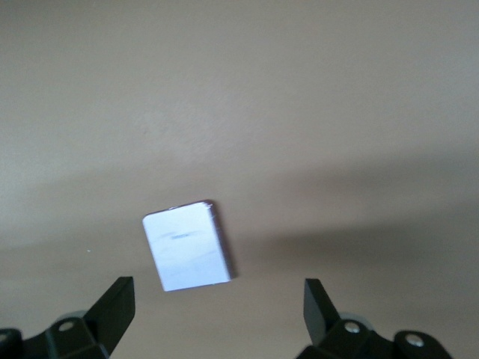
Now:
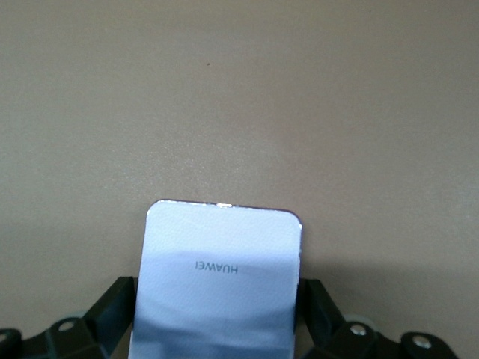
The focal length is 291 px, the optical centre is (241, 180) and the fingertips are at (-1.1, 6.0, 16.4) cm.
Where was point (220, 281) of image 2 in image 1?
[184, 241]
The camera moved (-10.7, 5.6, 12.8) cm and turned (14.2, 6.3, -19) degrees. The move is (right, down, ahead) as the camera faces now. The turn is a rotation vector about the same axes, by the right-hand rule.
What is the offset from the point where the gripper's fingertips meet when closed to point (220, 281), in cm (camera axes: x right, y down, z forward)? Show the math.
Match in image 1: (184, 241)
Lens distortion: small
Corrected for the turn = (184, 241) rotated by (-14.2, -6.3, 19) degrees = (113, 293)
Parallax in x = 113 − 220 = -107 px
Pixels from centre = 113 − 241 = -128 px
Depth = (focal length × move right − pixels from centre × move ahead) ÷ parallax = (291 × (-10.7) − (-128) × 12.8) ÷ (-107) = (-3113.7 − (-1638.4)) ÷ (-107) = -1475.3 ÷ (-107) = 13.8 cm
Right of the camera = (x − centre x) × depth ÷ focal length = (220 − 241) × 13.8 ÷ 291 = -1.0 cm
Down from the camera = (y − centre y) × depth ÷ focal length = (281 − 180) × 13.8 ÷ 291 = 4.8 cm
From the fingertips = (right, down, depth) − fingertips = (-1.0, 4.8, 13.8) − (-1.1, 6.0, 16.4) = (0.1, -1.2, -2.6) cm
Between the fingers? maybe
